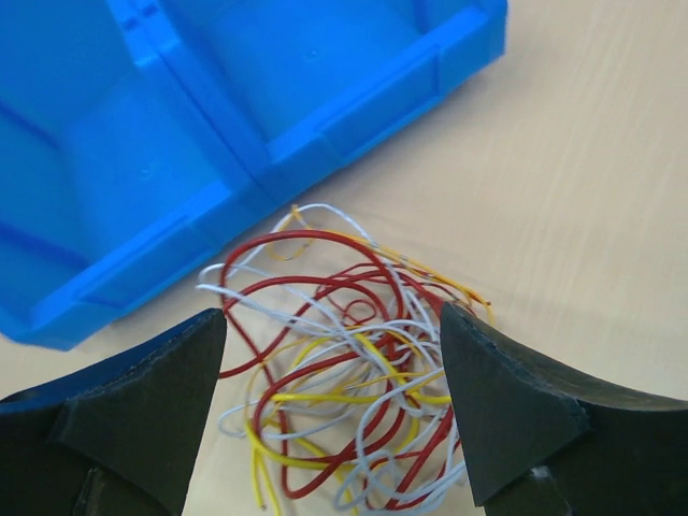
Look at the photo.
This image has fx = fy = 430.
The z-distance from the camera to the point at x=447, y=475 is 7.2 in.
The actual distance between the point at x=447, y=475 and the point at x=294, y=377 is close to 3.3 in.
The point at x=294, y=377 lies at roughly 8.3 in from the camera.
The distance from the camera to the point at x=286, y=291 is 9.8 in.
Relative to the camera, the point at x=133, y=302 sits at a depth of 9.3 in.
